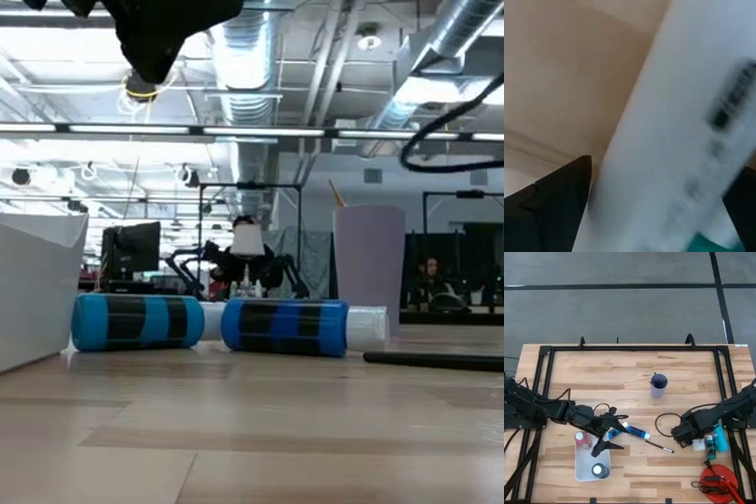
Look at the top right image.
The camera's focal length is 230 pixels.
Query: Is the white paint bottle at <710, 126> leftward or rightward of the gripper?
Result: right
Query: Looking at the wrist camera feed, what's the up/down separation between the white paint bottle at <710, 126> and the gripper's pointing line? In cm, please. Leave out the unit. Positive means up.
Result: 3.2
